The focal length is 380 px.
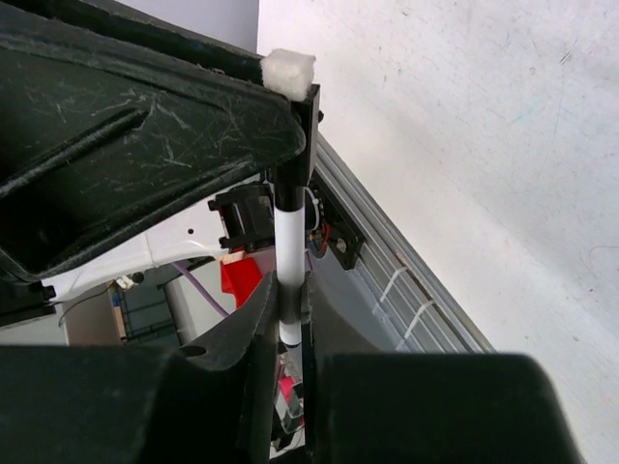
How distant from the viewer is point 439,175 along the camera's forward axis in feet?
1.06

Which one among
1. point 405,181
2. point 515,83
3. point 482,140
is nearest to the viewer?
point 515,83

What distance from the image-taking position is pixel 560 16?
0.21m

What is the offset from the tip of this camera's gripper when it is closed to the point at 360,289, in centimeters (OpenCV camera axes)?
(7.3, 5.2, 35.1)

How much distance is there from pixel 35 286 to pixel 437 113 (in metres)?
0.42

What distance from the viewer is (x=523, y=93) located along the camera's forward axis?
23.9 centimetres

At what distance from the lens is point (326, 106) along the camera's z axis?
17.95 inches

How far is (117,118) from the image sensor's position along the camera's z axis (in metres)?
0.08

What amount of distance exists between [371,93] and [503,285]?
0.22 meters

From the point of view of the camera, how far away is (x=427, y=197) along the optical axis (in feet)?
1.13

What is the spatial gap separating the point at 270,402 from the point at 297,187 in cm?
6.5

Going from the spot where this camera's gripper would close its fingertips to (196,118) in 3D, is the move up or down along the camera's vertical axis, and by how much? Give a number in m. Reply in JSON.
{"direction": "up", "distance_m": 0.043}

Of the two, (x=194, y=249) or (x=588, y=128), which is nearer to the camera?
(x=588, y=128)

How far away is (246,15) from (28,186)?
629mm

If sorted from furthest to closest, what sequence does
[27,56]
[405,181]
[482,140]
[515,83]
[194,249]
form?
[194,249]
[405,181]
[482,140]
[515,83]
[27,56]

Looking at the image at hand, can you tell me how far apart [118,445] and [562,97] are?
0.27 meters

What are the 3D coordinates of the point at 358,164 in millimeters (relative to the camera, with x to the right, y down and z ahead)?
(55, -82, 426)

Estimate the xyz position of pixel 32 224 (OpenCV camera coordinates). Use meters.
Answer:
(-0.072, -0.003, 0.098)

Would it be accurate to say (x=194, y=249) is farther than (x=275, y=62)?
Yes

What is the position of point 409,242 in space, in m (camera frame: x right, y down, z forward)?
(0.100, 0.005, 0.381)

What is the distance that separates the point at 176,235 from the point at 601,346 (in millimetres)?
396

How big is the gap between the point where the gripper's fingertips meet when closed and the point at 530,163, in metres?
0.19

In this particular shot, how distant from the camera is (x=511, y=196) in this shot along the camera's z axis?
0.27 metres

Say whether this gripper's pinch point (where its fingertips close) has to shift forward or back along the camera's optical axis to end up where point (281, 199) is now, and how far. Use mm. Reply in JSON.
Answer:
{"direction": "back", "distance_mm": 42}

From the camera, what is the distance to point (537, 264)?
261 mm

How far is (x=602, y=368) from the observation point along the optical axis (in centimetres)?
24.0

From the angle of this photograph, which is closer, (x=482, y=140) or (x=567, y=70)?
(x=567, y=70)
